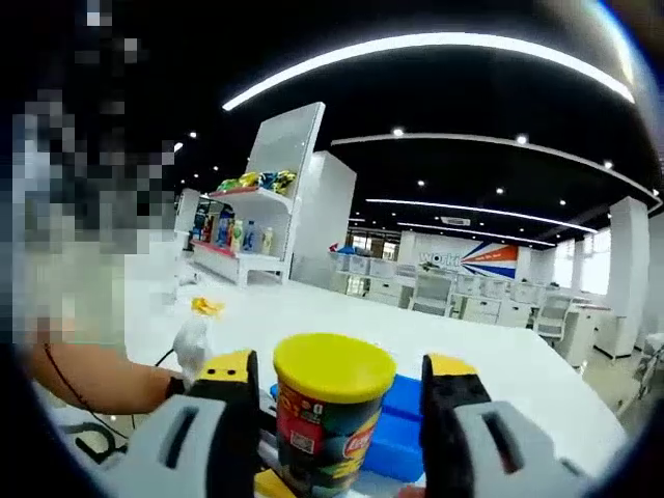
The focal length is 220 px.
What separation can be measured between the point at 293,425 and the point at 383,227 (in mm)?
5882

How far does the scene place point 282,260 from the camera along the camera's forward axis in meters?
1.32

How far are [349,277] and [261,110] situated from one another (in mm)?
2735

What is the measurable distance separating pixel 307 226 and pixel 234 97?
79.41 inches

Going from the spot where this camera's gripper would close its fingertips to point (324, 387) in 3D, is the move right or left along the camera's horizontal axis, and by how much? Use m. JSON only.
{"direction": "left", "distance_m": 0.020}

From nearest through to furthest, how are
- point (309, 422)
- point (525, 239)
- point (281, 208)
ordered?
point (309, 422), point (281, 208), point (525, 239)

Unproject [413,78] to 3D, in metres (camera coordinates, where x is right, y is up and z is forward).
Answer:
(0.738, 1.818, 1.707)

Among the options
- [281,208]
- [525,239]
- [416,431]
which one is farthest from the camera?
[525,239]

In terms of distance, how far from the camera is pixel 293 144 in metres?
1.41

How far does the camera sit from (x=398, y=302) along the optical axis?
8.017 feet

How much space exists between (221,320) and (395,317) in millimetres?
719

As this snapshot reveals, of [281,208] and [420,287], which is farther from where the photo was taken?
[420,287]

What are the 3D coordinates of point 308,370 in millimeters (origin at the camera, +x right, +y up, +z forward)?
(-17, -59, 94)

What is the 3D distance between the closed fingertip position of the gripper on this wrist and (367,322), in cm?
74.2

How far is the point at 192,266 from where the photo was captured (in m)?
1.21

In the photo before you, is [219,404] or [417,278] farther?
[417,278]

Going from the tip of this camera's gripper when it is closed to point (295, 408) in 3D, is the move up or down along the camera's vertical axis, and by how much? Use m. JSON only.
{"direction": "down", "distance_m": 0.024}

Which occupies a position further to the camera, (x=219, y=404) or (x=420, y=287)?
(x=420, y=287)

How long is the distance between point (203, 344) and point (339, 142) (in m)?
3.48

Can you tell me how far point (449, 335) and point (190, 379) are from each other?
842 mm

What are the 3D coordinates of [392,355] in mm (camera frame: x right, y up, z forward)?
(135, -291, 543)

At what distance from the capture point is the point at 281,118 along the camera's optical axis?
5.025 ft

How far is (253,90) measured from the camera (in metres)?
1.72

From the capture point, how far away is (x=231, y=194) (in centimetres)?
121.1

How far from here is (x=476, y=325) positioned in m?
0.90

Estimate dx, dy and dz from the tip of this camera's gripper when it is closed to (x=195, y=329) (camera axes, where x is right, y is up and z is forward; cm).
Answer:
(-15.7, -2.3, 4.1)

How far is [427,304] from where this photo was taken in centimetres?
226.2
